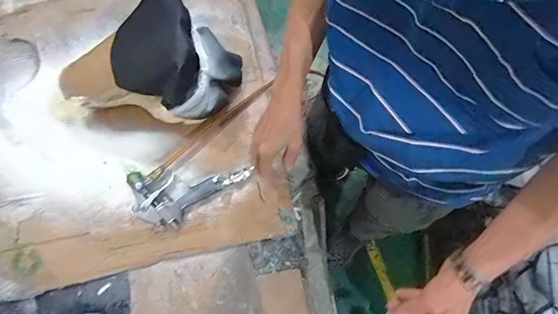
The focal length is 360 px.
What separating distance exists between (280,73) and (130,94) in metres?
0.264

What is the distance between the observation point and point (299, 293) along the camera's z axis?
26.10 inches

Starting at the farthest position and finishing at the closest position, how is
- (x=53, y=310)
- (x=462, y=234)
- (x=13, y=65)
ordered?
(x=462, y=234) > (x=13, y=65) > (x=53, y=310)

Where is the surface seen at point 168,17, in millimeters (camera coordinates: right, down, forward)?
(-187, -234, 599)

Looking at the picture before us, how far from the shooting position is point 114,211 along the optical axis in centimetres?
65.6

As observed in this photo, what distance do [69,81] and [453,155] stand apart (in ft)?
2.083

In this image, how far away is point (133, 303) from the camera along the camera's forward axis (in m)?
0.625

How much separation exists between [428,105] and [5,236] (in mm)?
738

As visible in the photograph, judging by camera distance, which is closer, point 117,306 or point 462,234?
point 117,306

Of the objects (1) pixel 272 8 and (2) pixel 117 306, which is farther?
(1) pixel 272 8

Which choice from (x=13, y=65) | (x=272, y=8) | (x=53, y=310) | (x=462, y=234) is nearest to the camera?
(x=53, y=310)

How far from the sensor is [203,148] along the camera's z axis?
695mm

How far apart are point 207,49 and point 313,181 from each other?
0.335 metres

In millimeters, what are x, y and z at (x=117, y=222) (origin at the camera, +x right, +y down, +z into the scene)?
(-305, 124, 655)

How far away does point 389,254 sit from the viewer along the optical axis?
135.3 cm

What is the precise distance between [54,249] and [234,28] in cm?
55.7

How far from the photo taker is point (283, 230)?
0.680 m

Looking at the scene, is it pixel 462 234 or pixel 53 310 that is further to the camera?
pixel 462 234

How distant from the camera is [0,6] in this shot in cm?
77.1

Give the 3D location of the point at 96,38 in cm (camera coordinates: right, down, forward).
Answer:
(-40.0, -25.9, 77.1)

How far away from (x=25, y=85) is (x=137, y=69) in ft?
1.099

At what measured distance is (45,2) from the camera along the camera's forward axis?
75.2cm

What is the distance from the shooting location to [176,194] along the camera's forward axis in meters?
0.671
